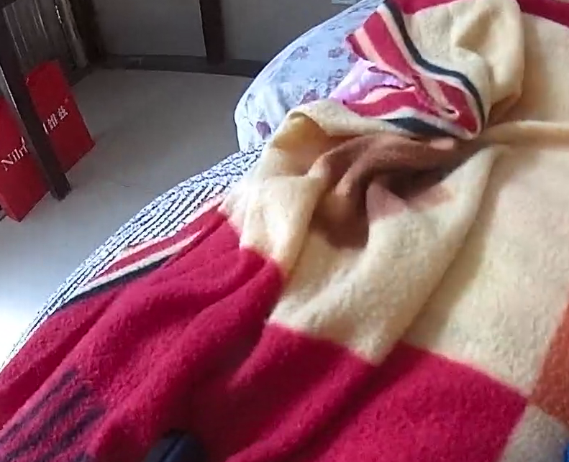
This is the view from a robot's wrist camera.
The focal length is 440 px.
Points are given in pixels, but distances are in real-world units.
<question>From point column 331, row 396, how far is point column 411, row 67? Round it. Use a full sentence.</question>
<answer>The direct distance between point column 331, row 396 and point column 411, row 67 works out to 0.16 metres.</answer>
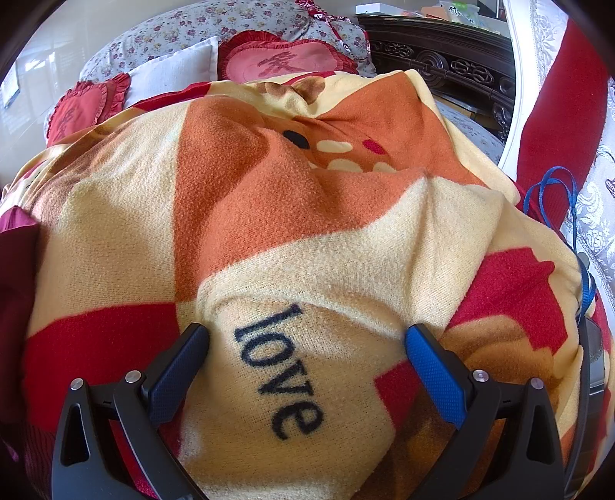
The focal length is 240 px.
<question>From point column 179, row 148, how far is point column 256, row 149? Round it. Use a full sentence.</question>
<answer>The direct distance between point column 179, row 148 and point column 256, row 149 works out to 0.06 metres.</answer>
